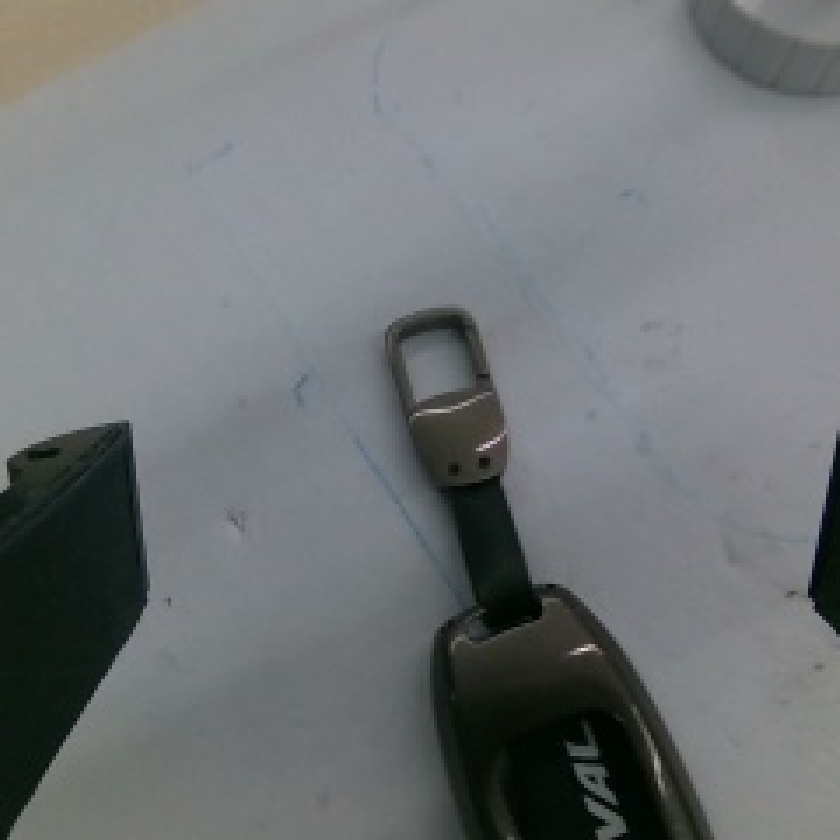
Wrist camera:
depth from camera for the metal clip near (456, 421) 0.162m.
depth from camera for the key fob near (558, 750) 0.135m.
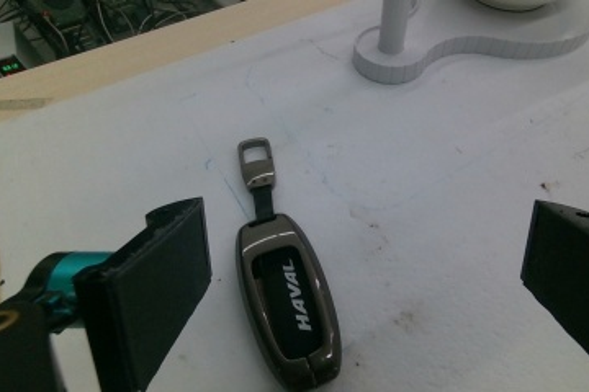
depth from camera for the white stand 0.295m.
depth from camera for the key fob 0.168m.
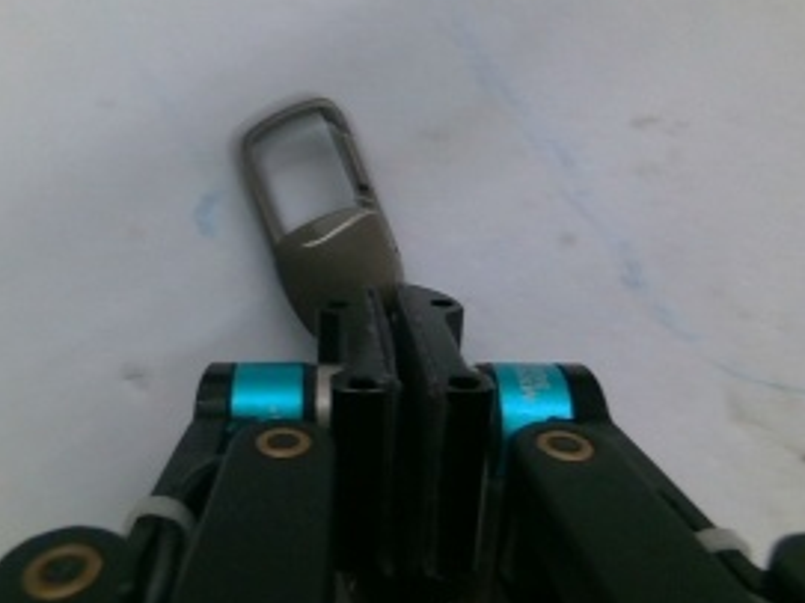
depth from camera for the grey-brown metal key clip 0.094m.
